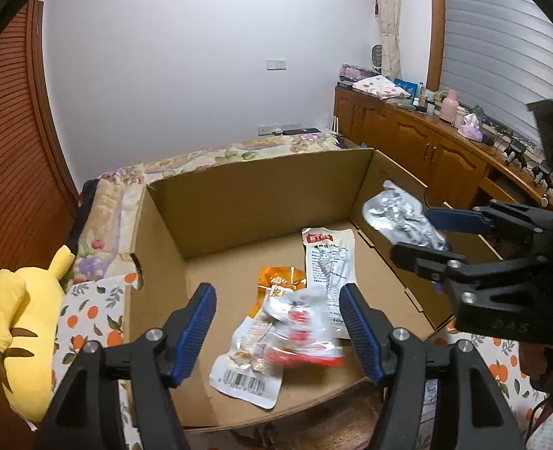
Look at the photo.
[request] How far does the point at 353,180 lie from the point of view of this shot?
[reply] Roughly 13.0 in
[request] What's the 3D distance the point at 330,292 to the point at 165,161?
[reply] Roughly 46.8 in
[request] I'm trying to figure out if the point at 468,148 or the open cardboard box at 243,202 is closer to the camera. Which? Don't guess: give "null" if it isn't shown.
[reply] The open cardboard box at 243,202
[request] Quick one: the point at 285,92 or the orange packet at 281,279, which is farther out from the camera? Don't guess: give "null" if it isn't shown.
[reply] The point at 285,92
